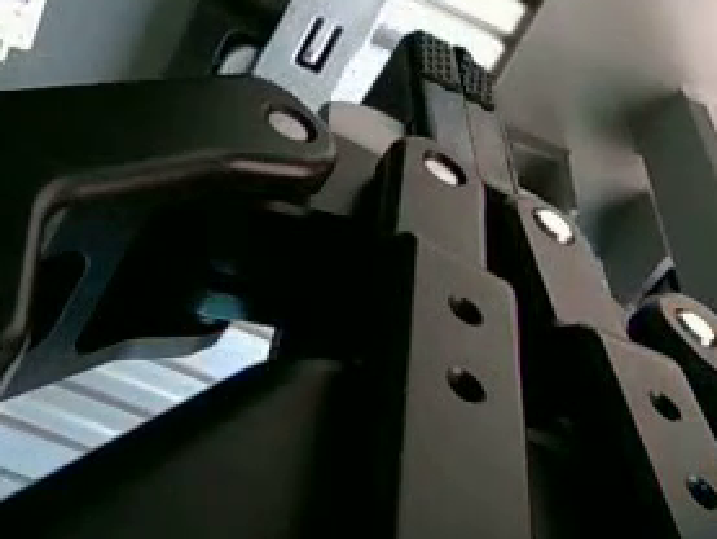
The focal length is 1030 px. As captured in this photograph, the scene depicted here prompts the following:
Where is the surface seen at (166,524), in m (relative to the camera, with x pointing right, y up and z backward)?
(-0.013, -0.017, -0.071)

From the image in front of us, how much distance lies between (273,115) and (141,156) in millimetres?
22

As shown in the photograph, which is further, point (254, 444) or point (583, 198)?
point (583, 198)

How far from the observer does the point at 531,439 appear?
0.098 m

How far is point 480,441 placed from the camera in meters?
0.081

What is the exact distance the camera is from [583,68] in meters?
0.378

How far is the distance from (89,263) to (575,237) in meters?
0.062

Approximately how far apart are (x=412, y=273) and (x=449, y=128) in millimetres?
48

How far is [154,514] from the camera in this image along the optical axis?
0.233 feet

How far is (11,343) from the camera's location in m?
0.074

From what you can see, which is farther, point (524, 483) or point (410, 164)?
point (410, 164)

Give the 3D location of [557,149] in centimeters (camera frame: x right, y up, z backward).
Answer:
(7.8, 4.7, -39.8)

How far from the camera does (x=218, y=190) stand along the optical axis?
4.12 inches

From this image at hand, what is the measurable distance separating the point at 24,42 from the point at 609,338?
155 mm

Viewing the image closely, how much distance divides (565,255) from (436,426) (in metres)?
0.050

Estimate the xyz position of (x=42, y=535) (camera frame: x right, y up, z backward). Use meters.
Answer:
(-0.020, -0.017, -0.066)

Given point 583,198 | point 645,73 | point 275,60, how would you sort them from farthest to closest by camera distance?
point 583,198 → point 645,73 → point 275,60

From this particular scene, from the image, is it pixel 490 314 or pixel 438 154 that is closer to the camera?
pixel 490 314

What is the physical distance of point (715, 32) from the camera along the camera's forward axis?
365 millimetres

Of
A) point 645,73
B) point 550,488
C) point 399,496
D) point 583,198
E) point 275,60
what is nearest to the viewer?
point 399,496

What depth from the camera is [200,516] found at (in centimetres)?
7.3

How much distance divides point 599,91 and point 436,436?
0.326 metres

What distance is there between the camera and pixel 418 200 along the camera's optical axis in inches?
4.53
